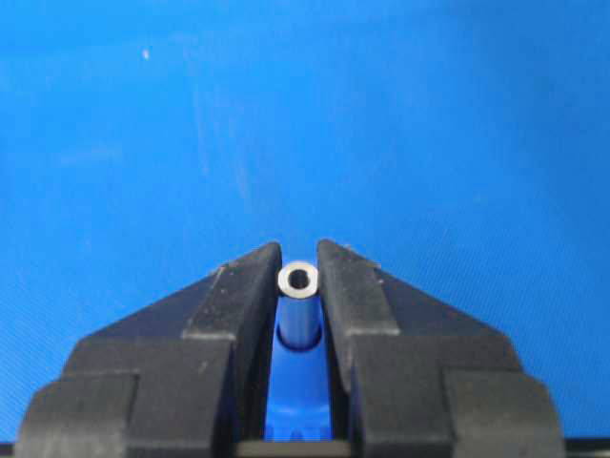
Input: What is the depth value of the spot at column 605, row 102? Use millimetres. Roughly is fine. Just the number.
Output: 288
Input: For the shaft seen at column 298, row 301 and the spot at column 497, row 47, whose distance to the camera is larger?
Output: spot at column 497, row 47
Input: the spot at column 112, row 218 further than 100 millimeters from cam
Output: Yes.
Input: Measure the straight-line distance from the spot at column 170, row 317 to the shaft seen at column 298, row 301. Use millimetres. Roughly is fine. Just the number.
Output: 61
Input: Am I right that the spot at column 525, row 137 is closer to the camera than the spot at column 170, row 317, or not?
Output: No.
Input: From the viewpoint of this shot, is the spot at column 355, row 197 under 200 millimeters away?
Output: No.
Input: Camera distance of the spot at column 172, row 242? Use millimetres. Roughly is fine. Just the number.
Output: 244
